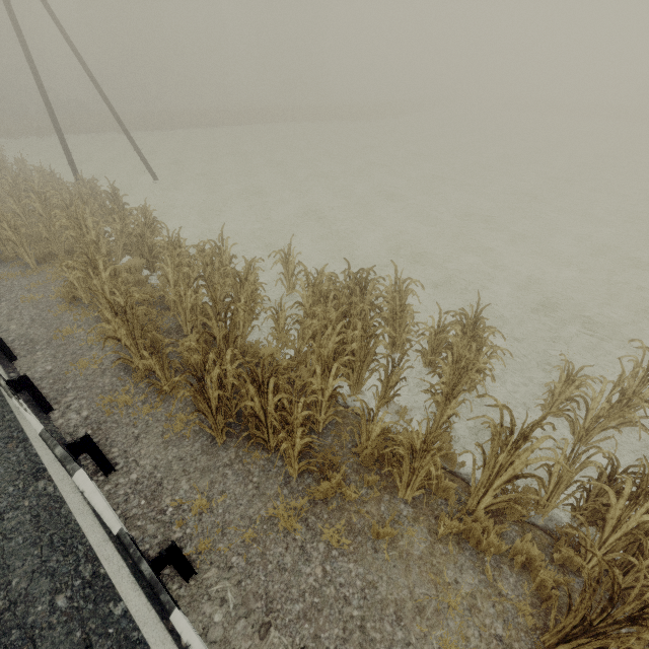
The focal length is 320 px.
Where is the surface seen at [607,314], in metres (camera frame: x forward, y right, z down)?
(9.01, 7.87, -0.27)

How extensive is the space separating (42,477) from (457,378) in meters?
6.39

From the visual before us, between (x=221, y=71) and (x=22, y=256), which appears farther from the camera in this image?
(x=221, y=71)

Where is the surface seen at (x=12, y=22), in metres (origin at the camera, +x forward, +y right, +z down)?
(13.16, -12.65, -12.24)

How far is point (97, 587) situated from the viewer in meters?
3.57

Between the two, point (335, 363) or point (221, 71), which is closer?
point (335, 363)

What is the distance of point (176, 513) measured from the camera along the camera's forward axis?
14.2 ft

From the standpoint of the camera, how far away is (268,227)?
46.8 ft

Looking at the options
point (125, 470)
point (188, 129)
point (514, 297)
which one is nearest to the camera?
point (125, 470)

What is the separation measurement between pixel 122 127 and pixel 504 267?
772 inches

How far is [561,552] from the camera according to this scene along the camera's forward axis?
3.97m

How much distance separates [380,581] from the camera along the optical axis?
12.3 ft

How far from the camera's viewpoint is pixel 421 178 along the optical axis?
2144cm

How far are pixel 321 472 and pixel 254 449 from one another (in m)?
1.13

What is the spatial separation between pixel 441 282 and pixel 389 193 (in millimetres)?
10479

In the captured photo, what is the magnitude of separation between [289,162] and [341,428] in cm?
2436

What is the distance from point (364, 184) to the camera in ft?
66.8

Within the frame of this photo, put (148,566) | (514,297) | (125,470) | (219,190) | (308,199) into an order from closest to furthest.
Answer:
(148,566) → (125,470) → (514,297) → (308,199) → (219,190)

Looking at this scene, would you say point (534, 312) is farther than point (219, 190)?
No
